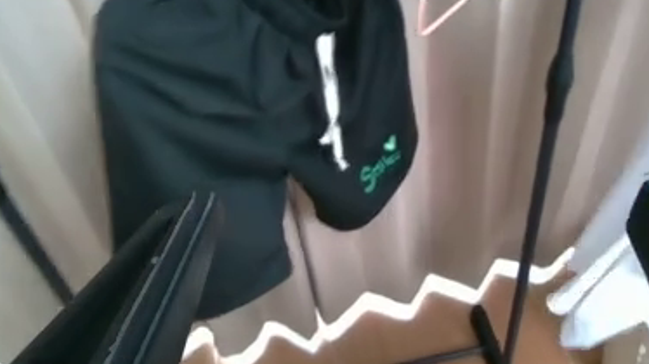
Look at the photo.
### which of point (245, 281) and point (287, 304) does the camera see from farther away
Point (287, 304)

### which of point (523, 281) and point (491, 248) does the camera see from farther away
Point (491, 248)

### which of point (198, 66) and point (408, 318) does the camera see from farther away
Point (408, 318)

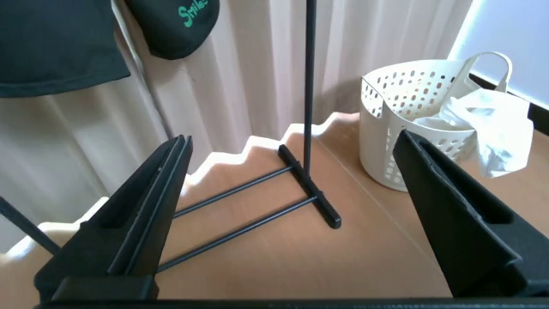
### which of point (35, 15) and point (389, 239) does the camera see from farther away
Point (389, 239)

### which of point (446, 51) and point (352, 164) does the camera see from farther away
Point (446, 51)

### which of point (273, 126) and point (218, 56) does the camera see from farther away
Point (273, 126)

